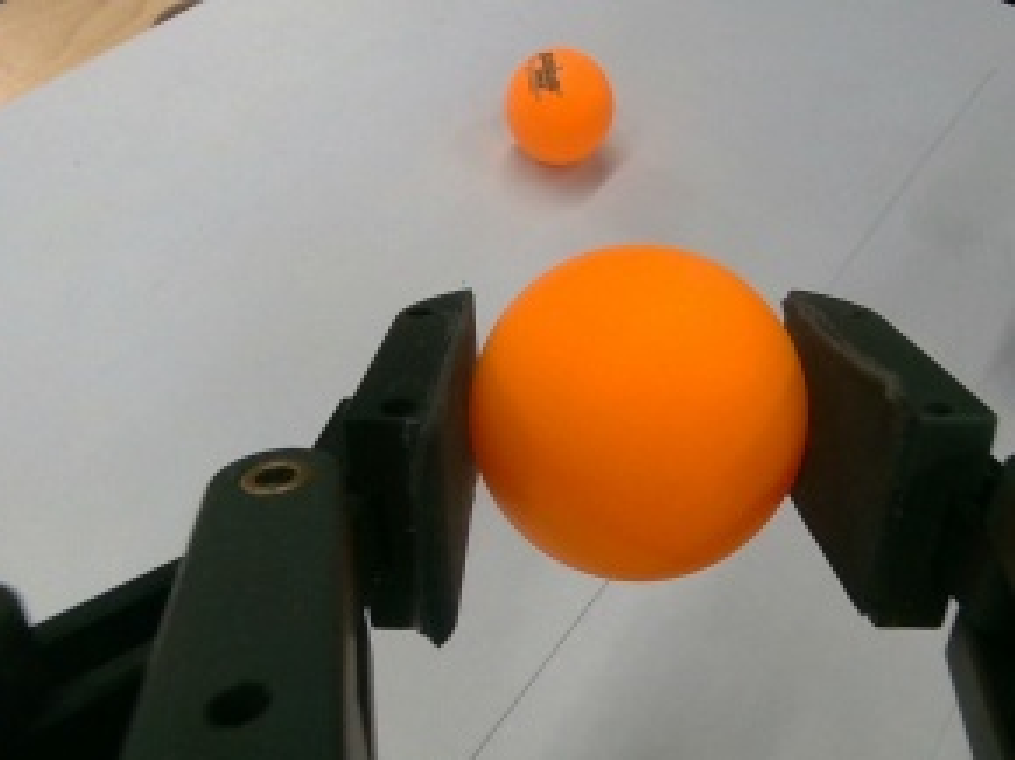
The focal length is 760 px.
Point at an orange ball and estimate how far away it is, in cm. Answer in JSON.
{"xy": [558, 85], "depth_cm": 26.4}
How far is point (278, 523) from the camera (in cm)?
6.9
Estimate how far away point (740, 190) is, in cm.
29.6
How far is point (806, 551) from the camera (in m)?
0.219
